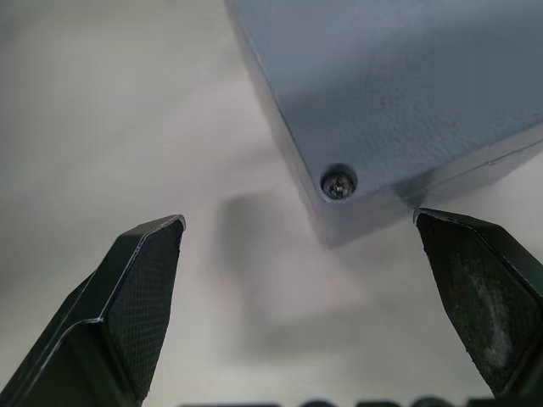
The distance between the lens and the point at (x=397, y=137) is 0.073m.
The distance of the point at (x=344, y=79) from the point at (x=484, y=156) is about 0.040m.
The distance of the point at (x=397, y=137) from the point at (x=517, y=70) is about 0.031m.
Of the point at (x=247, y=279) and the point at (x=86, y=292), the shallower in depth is the point at (x=86, y=292).
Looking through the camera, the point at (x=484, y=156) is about 0.081m away.
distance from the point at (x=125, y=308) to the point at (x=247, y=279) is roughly 0.069m
